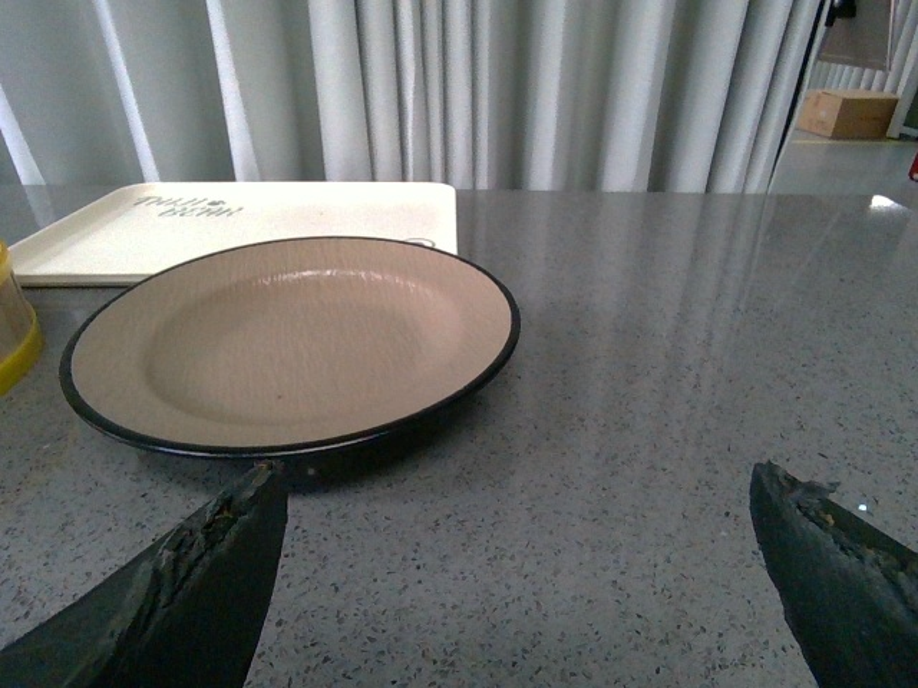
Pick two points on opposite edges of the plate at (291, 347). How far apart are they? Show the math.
Actual span ≈ 21.2 cm
Opposite edges: (61, 367), (518, 329)
Span in pixels = √((518 − 61)² + (367 − 329)²) = 459 px
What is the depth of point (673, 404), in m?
0.319
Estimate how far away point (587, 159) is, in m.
0.724
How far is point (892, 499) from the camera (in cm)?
25.6
